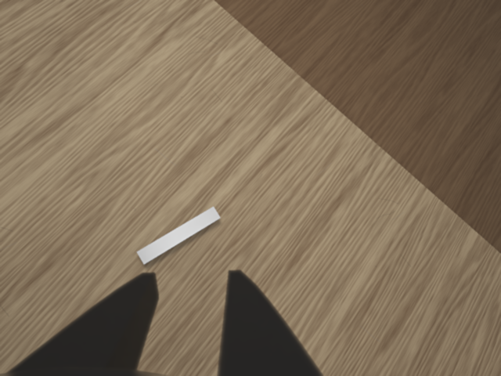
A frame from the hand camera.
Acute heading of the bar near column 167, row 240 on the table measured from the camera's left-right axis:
33°
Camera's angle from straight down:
17°
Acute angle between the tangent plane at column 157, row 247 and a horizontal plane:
0°
